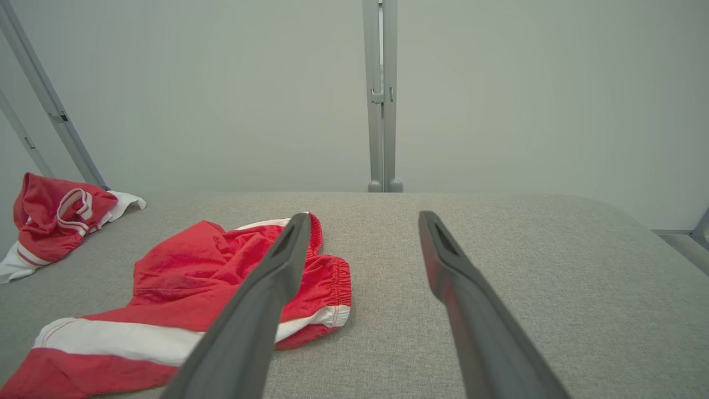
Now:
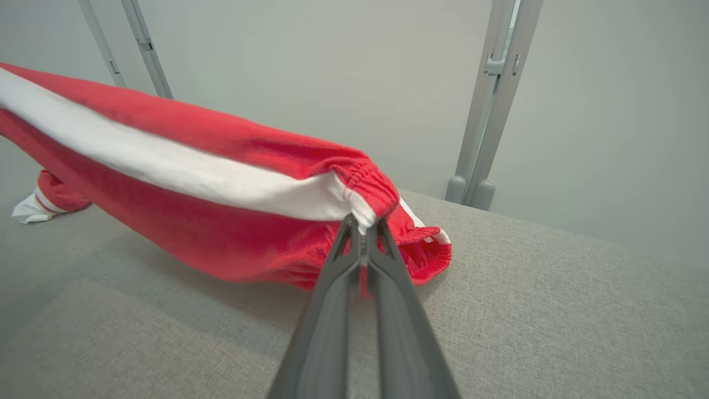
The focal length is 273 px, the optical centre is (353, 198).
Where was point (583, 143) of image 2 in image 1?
[447, 138]
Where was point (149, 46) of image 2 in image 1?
[63, 118]
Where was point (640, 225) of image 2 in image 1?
[500, 186]
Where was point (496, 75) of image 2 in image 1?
[380, 103]
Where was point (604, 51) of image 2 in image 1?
[441, 78]
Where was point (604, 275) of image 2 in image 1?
[462, 205]
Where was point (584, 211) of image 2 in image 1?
[463, 186]
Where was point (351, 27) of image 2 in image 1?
[266, 81]
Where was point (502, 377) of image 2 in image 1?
[411, 261]
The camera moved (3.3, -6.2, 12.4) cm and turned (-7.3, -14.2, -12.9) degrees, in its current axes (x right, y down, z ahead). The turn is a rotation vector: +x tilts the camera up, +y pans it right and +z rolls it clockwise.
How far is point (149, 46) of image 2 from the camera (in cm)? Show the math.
Match in image 1: (63, 118)
Lens distortion: too large to triangulate
Depth by eye ≈ 79.3 cm
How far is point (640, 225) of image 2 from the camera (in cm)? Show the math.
Match in image 1: (500, 186)
Lens distortion: too large to triangulate
Depth by eye ≈ 49.4 cm
